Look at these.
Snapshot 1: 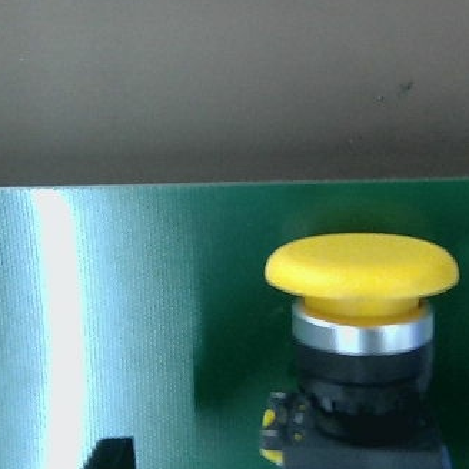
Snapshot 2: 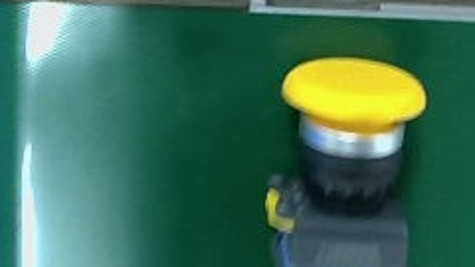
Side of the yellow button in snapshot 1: right.
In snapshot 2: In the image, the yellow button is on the right.
